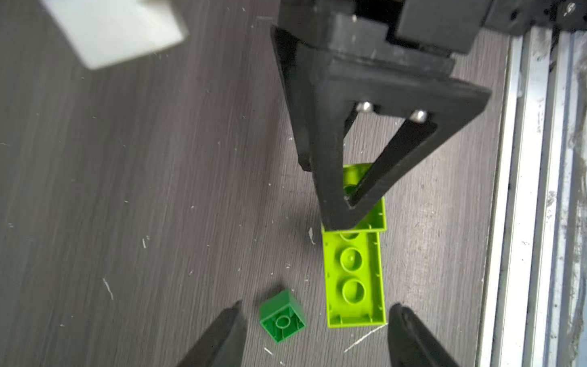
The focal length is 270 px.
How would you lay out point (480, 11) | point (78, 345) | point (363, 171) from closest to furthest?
point (480, 11) → point (363, 171) → point (78, 345)

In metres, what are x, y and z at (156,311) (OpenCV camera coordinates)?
(-0.136, 0.119, 0.287)

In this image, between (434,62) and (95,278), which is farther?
(95,278)

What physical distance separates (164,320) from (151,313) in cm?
1.5

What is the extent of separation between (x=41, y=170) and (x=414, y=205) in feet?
1.295

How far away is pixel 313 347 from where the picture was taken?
0.271m

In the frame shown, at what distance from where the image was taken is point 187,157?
0.958 ft

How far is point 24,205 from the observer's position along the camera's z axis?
0.306 meters

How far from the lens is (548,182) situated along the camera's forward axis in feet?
0.842

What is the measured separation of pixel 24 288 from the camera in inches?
11.87

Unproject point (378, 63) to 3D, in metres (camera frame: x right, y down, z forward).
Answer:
(0.026, -0.034, 0.080)

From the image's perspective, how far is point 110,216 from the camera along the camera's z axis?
0.973 feet

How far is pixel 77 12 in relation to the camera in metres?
0.078

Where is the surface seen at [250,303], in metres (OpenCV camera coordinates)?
(-0.041, 0.111, 0.278)

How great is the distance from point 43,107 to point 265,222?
10.70 inches

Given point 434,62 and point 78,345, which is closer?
point 434,62

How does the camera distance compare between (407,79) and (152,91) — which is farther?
(152,91)

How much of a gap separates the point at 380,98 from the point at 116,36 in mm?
82

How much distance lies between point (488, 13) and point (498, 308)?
0.285 m

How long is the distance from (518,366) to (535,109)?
9.42 inches

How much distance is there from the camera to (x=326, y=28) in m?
0.072

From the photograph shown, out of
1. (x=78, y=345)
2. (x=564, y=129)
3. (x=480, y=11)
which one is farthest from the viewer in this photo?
(x=78, y=345)

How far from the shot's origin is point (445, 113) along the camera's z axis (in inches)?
3.68
